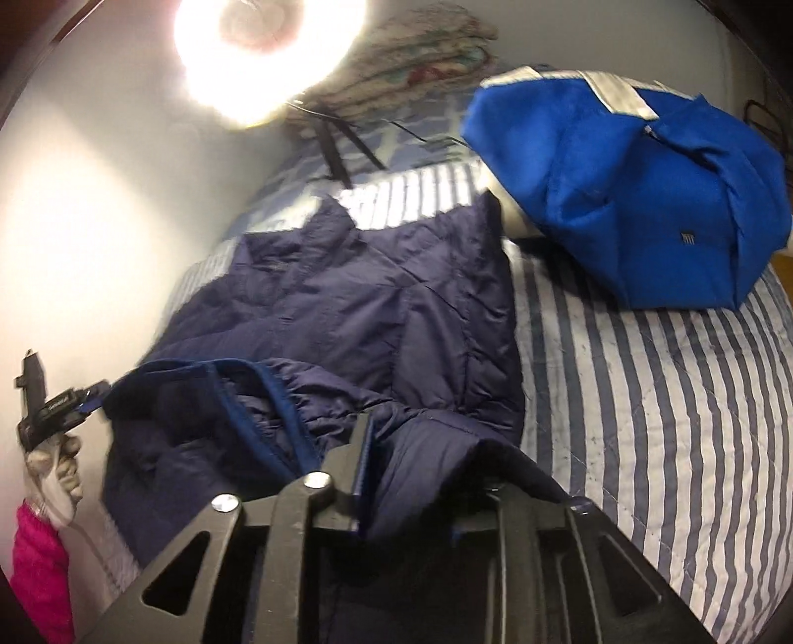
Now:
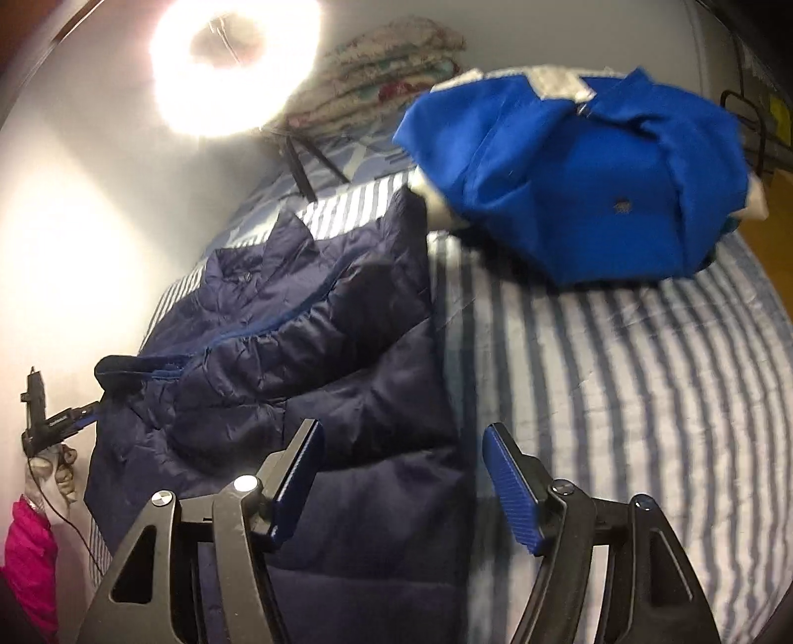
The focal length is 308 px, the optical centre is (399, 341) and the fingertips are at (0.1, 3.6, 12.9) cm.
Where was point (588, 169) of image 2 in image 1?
[660, 196]
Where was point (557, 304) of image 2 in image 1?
[619, 322]
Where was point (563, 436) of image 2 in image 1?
[626, 452]
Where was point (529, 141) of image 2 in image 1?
[609, 159]
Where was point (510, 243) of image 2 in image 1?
[587, 263]
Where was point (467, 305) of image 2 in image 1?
[534, 316]
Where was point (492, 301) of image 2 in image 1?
[559, 315]
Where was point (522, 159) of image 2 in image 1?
[604, 177]
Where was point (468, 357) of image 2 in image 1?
[539, 370]
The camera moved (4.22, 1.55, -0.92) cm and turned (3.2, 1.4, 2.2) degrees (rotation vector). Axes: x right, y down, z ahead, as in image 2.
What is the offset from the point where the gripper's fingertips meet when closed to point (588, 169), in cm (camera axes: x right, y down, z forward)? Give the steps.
Same point in image 1: (660, 196)
Lens distortion: too large to triangulate
Estimated depth ~ 13.6 cm
Right of the camera ~ 11.2 cm
Down from the camera ~ -10.3 cm
From the fingertips = (right, down, depth) - fingertips = (11.2, -10.3, 13.6) - (0.1, 3.6, 12.9) = (11.1, -13.9, 0.7) cm
Would the fingertips close on that exact spot? no
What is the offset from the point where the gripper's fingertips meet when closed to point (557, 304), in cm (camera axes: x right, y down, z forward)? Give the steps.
Same point in image 1: (619, 322)
Lens distortion: too large to triangulate
Estimated depth ~ 18.3 cm
Right of the camera ~ 10.4 cm
Down from the camera ~ -2.4 cm
From the fingertips = (right, down, depth) - fingertips = (10.4, -2.4, 18.3) - (0.1, 3.6, 12.9) = (10.3, -6.0, 5.4) cm
Would the fingertips close on that exact spot? no
